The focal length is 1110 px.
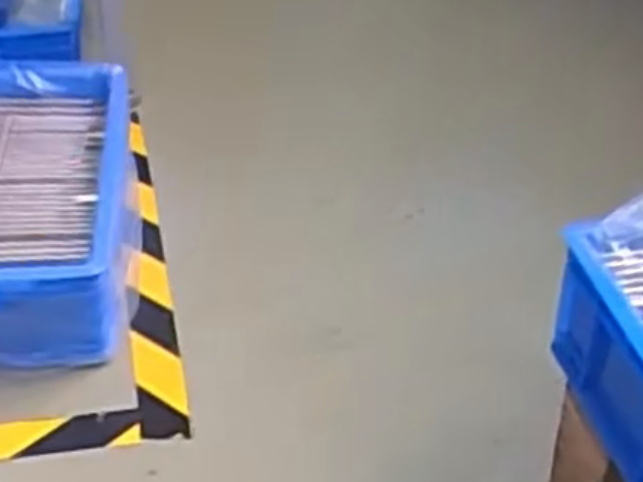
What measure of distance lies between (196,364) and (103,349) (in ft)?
0.28

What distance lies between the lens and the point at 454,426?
0.93 m

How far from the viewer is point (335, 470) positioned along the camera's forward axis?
3.003 ft

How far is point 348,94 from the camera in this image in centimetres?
198.8

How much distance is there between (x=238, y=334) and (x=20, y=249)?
0.22 m

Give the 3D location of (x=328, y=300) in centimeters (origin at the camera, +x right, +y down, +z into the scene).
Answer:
(0.6, 5.8, 106.9)

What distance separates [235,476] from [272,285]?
24.4cm

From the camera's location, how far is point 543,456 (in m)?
0.89

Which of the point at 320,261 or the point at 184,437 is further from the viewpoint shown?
the point at 320,261

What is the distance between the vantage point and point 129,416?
97.4 centimetres

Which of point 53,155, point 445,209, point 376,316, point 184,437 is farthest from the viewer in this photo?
point 445,209

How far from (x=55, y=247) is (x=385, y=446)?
349 mm

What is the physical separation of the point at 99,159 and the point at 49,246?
192 millimetres

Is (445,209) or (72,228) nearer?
(72,228)

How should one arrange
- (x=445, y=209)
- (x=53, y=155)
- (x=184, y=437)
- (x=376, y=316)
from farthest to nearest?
1. (x=445, y=209)
2. (x=53, y=155)
3. (x=376, y=316)
4. (x=184, y=437)

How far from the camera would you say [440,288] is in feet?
3.45

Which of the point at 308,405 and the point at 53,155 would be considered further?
the point at 53,155

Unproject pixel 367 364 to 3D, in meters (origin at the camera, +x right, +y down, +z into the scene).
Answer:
(0.042, 0.112, 1.001)

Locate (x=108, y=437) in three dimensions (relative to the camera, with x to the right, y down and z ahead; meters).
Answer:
(-0.187, 0.173, 0.960)

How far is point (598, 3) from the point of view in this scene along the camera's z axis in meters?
1.96

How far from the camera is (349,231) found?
1.17m

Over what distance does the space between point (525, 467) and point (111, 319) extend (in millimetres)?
391

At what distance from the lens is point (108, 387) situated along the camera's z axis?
3.309 feet
